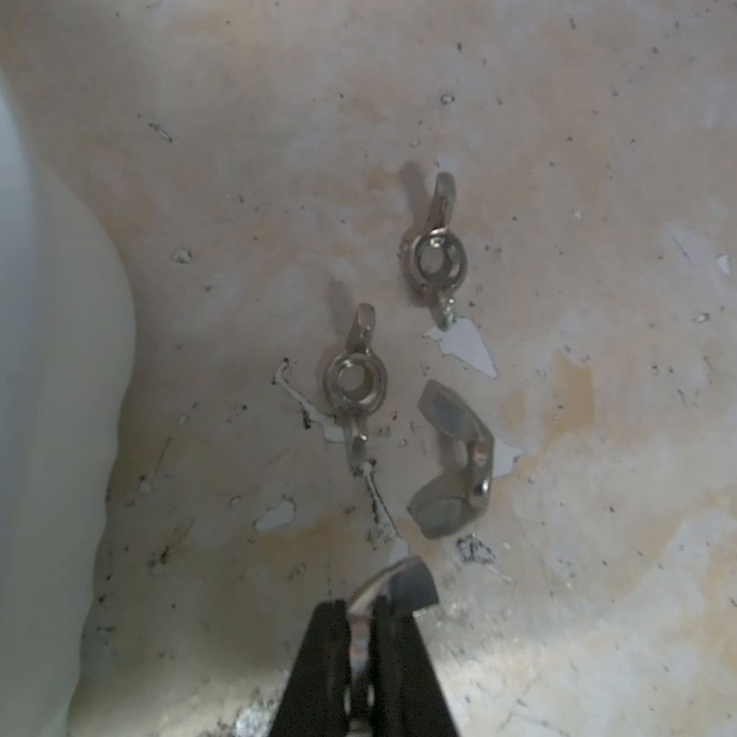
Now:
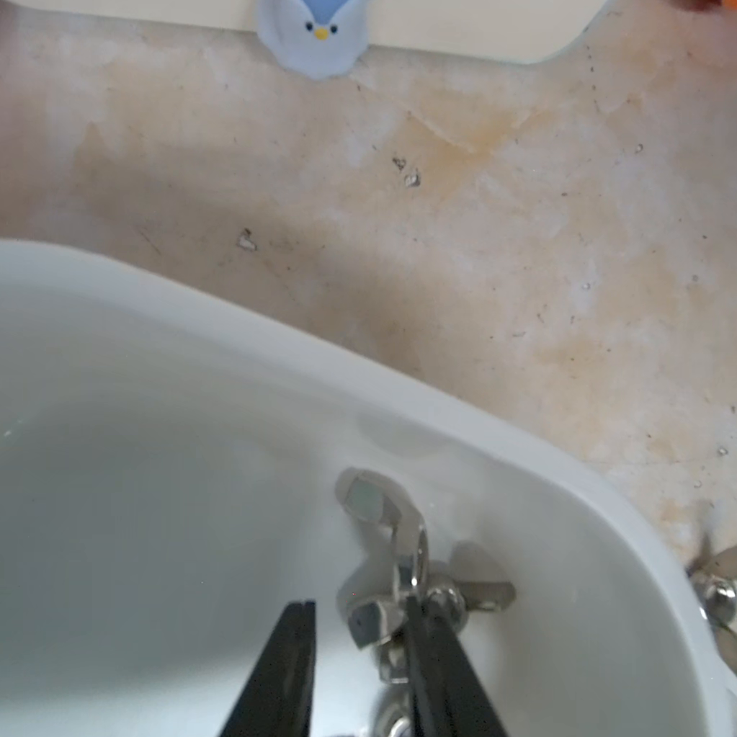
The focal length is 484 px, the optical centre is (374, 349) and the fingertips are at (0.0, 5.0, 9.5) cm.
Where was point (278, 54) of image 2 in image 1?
out of view
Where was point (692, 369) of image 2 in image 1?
[396, 7]
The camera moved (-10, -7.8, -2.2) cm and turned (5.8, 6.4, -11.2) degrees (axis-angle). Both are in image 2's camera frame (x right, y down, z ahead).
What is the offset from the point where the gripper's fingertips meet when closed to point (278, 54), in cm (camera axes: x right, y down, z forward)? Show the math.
Match in image 1: out of view, so can't triangulate
Depth by eye ≈ 12.5 cm
Right of the camera ≈ -2.5 cm
Down from the camera ≈ -7.2 cm
Offset = (right, down, depth) - fingertips = (-2.5, -7.2, 12.5) - (0.0, 5.0, 9.5) = (-2.5, -12.2, 3.0) cm
Between the fingers? no
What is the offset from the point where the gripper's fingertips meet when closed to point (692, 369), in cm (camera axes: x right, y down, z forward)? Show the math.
Match in image 1: (396, 7)
Lens distortion: small
Without the rotation = (396, 7) rotated by (-5.8, -6.4, 11.2) degrees = (400, 82)
Shift in x = 400 - 692 = -292 px
Pixels from centre = 400 - 374 = 26 px
Depth = (focal length · move right - pixels from centre · move ahead) / shift = (484 · (-10) - 26 · (-2.2)) / (-292) = (-4840 - (-57.2)) / (-292) = -4782.8 / (-292) = 16.4 cm
Right of the camera = (x - centre x) · depth / focal length = (692 - 374) · 16.4 / 484 = 10.8 cm
Down from the camera = (y - centre y) · depth / focal length = (369 - 349) · 16.4 / 484 = 0.7 cm
Offset = (right, down, depth) - fingertips = (10.8, 0.7, 16.4) - (0.0, 5.0, 9.5) = (10.8, -4.3, 6.9) cm
Between the fingers? no
